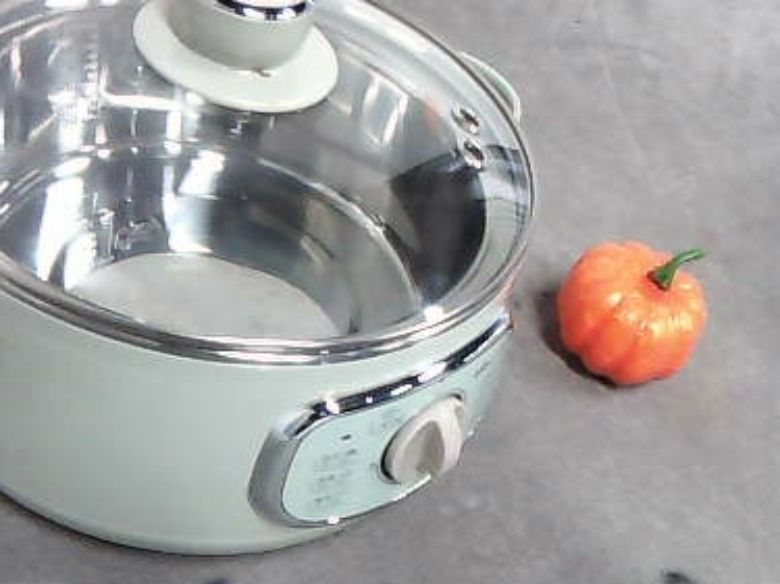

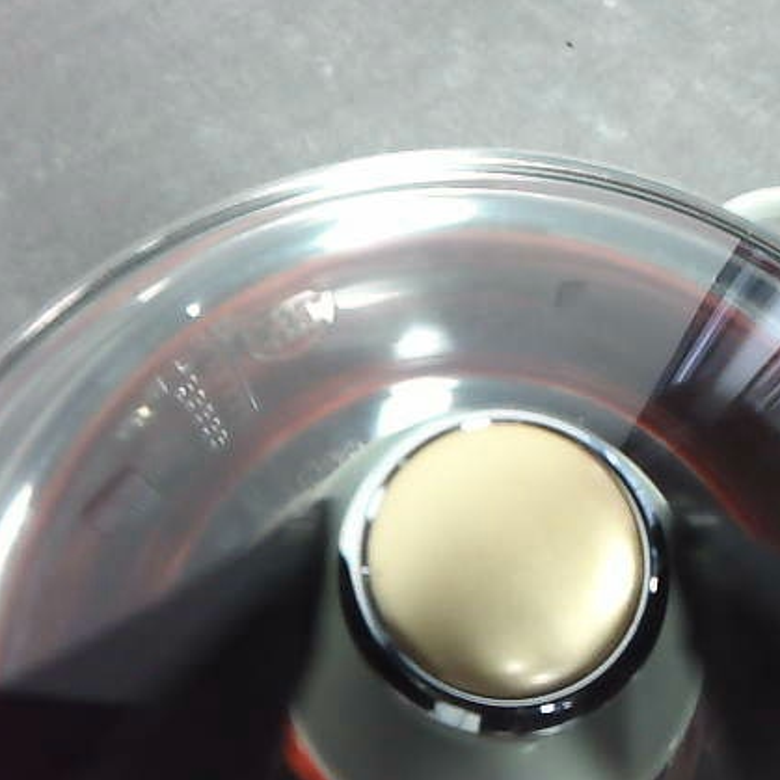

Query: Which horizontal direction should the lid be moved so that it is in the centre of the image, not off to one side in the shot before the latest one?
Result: right
